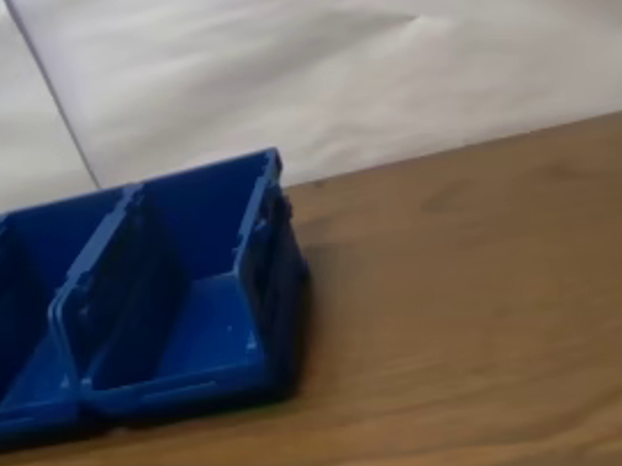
> nearer the camera? the point at (430,331) or the point at (49,8)
Use a full sentence.
Comparing the point at (430,331) and the point at (49,8), the smaller distance from the camera belongs to the point at (430,331).
> Estimate the distance between the camera and the point at (177,255). Round it. Use a full sentence.
In camera coordinates, the point at (177,255) has a depth of 0.52 m.
> Please tell me the depth of the point at (490,331) as seen from the camera. Round it. Use a full sentence.
Looking through the camera, the point at (490,331) is about 0.39 m away.
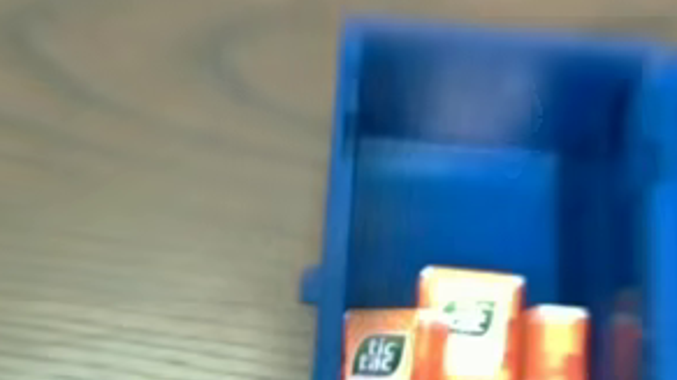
> Estimate the distance between the camera and the point at (256,279). Round it. Use a full sentence.
In camera coordinates, the point at (256,279) has a depth of 0.29 m.
> Please tell me the depth of the point at (413,202) as seen from the camera. Round it. Use a full sentence.
Looking through the camera, the point at (413,202) is about 0.30 m away.
